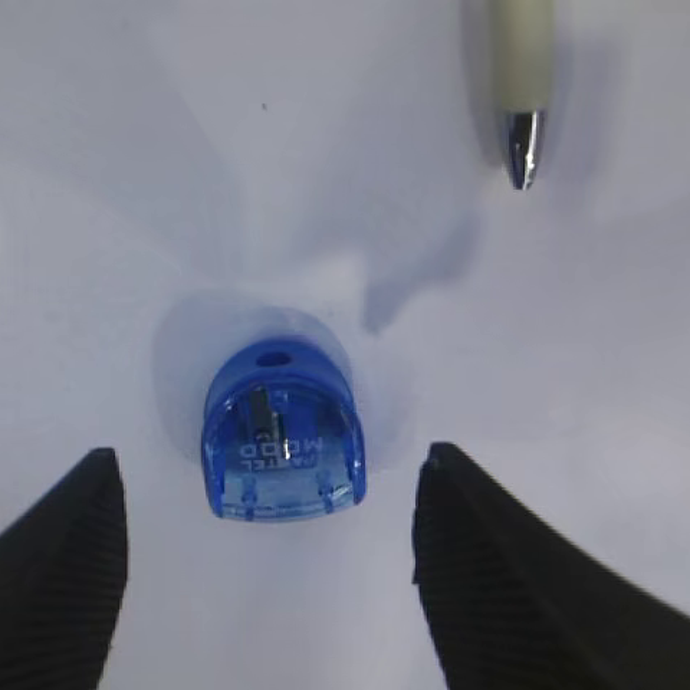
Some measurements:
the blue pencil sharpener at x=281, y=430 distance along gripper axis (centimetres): 3
